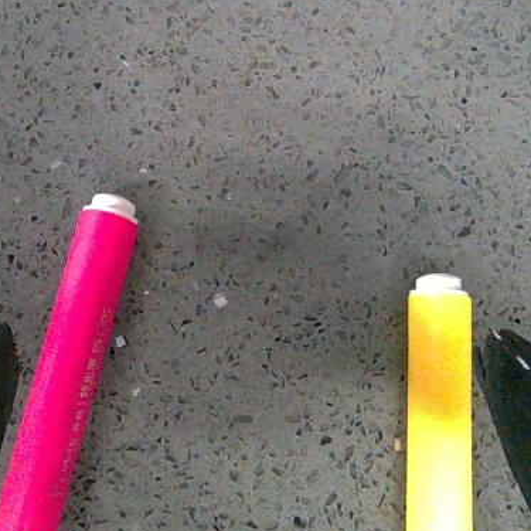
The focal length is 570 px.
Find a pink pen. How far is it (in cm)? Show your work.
Pixel: (50, 434)
Opposite edges: (37, 368), (95, 385)
Size in pixels = sqrt((95 - 37)**2 + (385 - 368)**2) = 60 px
Real size ~ 1.4 cm
Distance from the camera = focal length * real size / size in pixels = 570 * 1.4 / 60 = 13.3 cm
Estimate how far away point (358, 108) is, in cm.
16.3
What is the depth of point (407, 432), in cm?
13.8
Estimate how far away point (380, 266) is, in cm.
15.1
